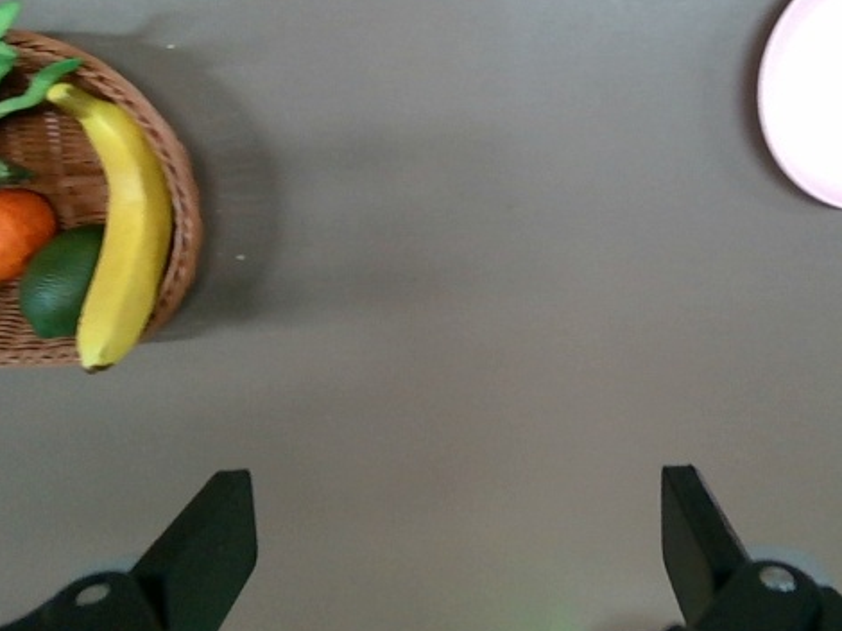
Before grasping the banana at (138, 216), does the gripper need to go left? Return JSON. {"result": true}
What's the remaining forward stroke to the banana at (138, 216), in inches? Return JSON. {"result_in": 13.1}
